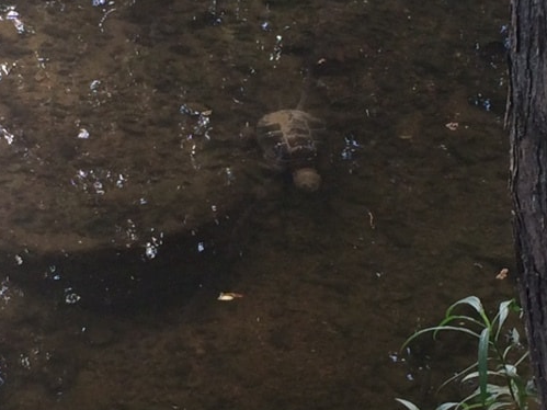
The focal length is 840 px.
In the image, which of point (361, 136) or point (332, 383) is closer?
point (332, 383)

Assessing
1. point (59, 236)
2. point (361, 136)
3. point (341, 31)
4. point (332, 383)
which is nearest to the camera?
point (332, 383)

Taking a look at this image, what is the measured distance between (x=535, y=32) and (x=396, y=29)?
4325 millimetres

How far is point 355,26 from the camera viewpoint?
225 inches

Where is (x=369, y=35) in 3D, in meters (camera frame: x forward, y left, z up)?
(5.61, -0.64, 1.13)

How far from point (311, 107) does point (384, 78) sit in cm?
56

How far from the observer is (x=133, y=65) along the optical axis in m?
5.24

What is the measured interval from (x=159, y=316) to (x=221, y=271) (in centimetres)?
38

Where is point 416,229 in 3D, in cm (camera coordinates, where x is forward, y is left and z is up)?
(405, -69, -12)

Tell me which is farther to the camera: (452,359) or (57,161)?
(57,161)

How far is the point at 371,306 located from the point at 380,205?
72 cm

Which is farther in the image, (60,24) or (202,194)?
(60,24)

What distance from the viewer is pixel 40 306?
361cm

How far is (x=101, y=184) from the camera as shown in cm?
431

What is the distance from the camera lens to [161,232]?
4.00 meters

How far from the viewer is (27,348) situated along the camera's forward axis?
11.3 ft

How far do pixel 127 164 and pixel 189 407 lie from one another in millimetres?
1651

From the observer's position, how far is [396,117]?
15.9 feet

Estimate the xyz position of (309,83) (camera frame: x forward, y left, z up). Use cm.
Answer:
(513, -22, 74)

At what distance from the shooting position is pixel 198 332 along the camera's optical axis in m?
3.50

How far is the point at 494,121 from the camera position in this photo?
4.79 meters

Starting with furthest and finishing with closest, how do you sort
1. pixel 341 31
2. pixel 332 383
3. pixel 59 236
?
pixel 341 31 → pixel 59 236 → pixel 332 383

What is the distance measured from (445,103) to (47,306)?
2622mm
